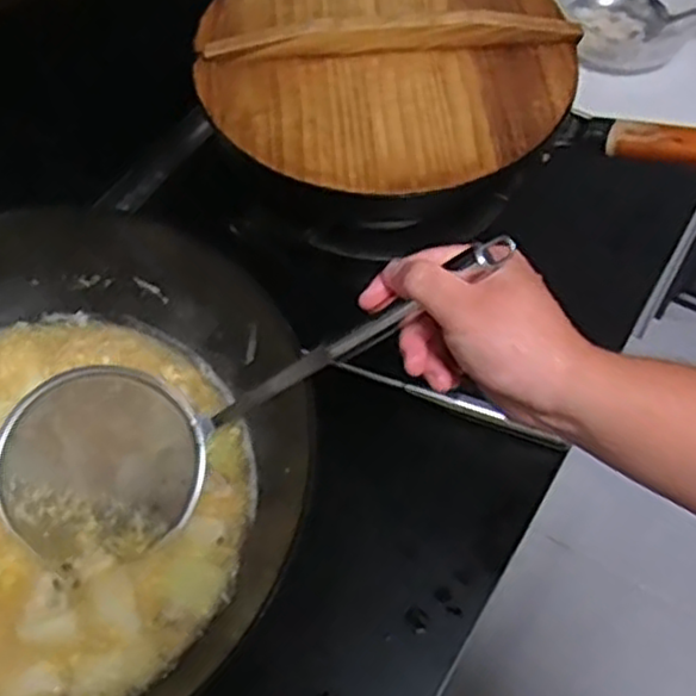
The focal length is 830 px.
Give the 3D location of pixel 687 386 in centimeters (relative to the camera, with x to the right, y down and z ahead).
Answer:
(15.6, 1.8, 38.5)

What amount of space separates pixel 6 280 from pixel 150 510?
20.5cm

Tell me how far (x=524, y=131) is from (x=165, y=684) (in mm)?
467

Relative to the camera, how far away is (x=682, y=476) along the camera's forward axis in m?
0.38

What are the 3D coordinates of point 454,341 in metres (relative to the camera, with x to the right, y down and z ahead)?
(0.053, -0.003, 0.413)

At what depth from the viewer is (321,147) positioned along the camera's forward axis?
2.079 ft

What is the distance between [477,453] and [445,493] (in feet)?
0.14

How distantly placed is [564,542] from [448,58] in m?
0.98

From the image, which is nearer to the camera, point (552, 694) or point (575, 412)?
point (575, 412)

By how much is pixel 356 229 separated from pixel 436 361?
0.32m

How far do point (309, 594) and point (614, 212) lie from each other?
18.55 inches

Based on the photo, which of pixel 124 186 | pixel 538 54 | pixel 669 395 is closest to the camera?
pixel 669 395

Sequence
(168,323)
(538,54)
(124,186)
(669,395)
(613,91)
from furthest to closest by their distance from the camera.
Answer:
1. (613,91)
2. (124,186)
3. (538,54)
4. (168,323)
5. (669,395)

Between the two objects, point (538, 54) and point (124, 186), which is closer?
point (538, 54)

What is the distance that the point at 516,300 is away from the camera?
412mm

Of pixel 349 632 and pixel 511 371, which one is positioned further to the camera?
pixel 349 632

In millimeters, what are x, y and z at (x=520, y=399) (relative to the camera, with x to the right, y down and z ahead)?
(85, 26, 411)

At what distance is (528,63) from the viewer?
67.6 cm

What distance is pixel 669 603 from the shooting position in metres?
1.36

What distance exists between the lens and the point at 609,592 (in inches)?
54.60

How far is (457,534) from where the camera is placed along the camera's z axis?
0.63 metres

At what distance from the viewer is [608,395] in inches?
15.45

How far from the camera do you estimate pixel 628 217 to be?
811mm
